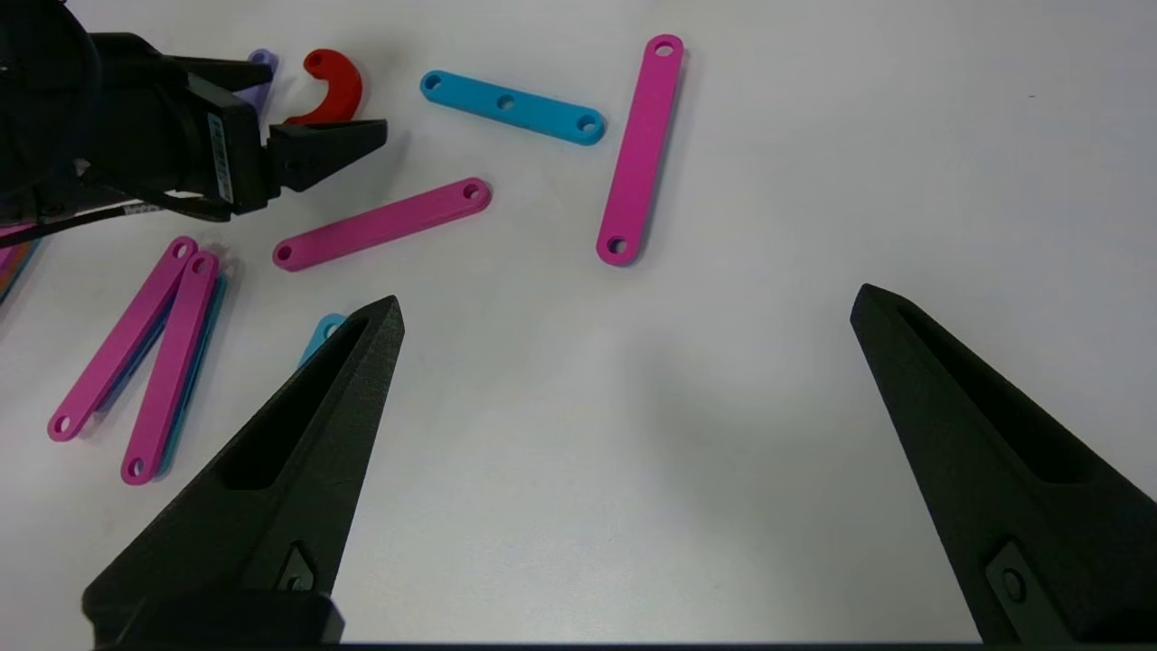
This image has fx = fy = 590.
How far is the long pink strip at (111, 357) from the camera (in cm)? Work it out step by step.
Physical size ≈ 12.9 cm
Endpoints: (56, 439), (193, 240)
Size in pixels = √((193 − 56)² + (439 − 240)²) = 242 px
Depth = focal length × physical size / size in pixels = 590 × 12.9 / 242 = 31.5 cm
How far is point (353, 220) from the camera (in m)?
0.322
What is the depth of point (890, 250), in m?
0.259
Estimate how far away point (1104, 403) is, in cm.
22.4
